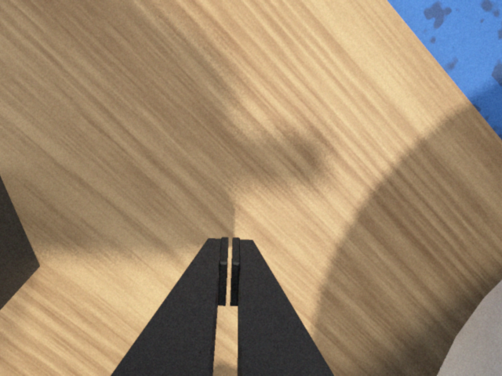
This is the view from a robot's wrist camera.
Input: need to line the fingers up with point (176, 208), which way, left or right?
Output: The side of the gripper that point (176, 208) is on is the left.
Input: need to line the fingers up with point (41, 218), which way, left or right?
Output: The side of the gripper that point (41, 218) is on is the left.
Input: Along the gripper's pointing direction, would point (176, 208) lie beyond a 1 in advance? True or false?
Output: false
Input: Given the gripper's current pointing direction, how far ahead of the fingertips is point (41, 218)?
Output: The remaining forward travel before the fingers are even with point (41, 218) is 0.015 m.
